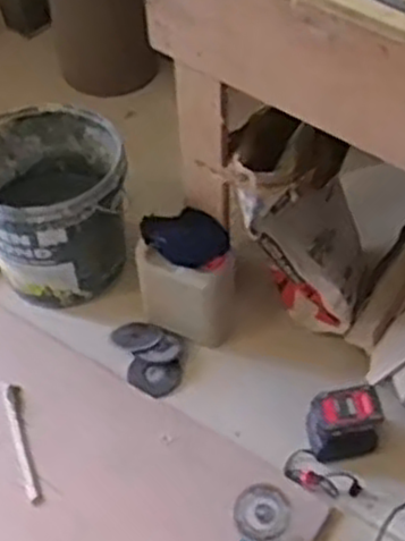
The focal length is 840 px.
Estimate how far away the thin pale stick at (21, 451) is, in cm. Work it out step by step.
Edge pixels: (10, 383), (33, 505)
Physical size ≈ 22.6 cm
Apparent size = √((33 - 10)² + (505 - 383)²) = 124 px
Distance from the camera = focal length × physical size / apparent size = 840 × 22.6 / 124 = 153.1 cm
